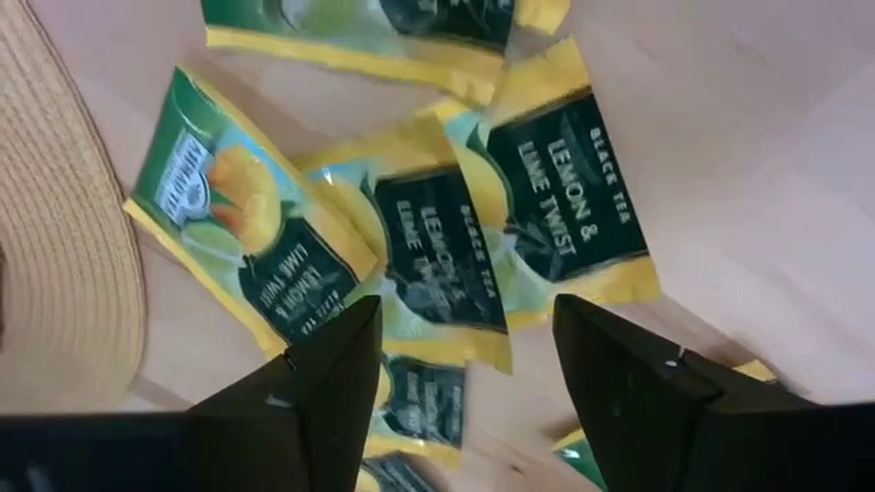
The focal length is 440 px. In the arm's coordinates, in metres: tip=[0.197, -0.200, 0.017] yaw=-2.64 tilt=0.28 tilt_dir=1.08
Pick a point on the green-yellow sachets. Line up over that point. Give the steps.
Green-yellow sachets: at (438, 253)
Going straight down, the gripper lands at: (490, 280)
Offset right in the image ≈ -0.015 m
Offset up in the image ≈ 0.006 m
Image right, in the arm's axes = (cos(yaw), sin(yaw)) = (cos(-2.64), sin(-2.64)) = (-0.877, -0.481)
Image up, in the arm's axes = (-sin(yaw), cos(yaw)) = (0.481, -0.877)
Move = offset right × image right + offset up × image up = -0.015 × (-0.877, -0.481) + 0.006 × (0.481, -0.877) = (0.016, 0.002) m
Goal = tip + move = (0.197, -0.200) + (0.016, 0.002) = (0.213, -0.198) m
Length of the move = √(0.016² + 0.002²) = 0.016 m
Lined up before moving (within 0.02 m)? 0.016 < 0.02, so yes
